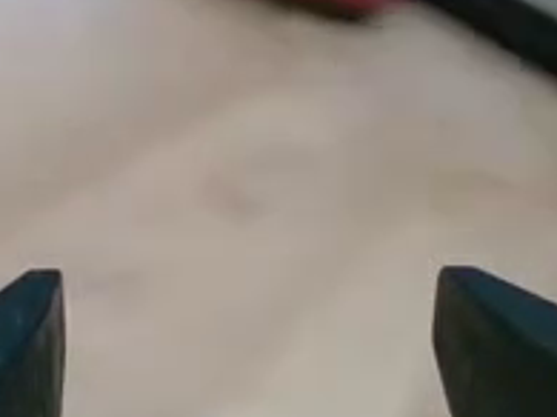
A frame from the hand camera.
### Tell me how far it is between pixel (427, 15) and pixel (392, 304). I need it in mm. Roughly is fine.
306

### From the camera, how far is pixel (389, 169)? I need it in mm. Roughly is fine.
448

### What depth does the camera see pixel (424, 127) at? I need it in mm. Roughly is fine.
497

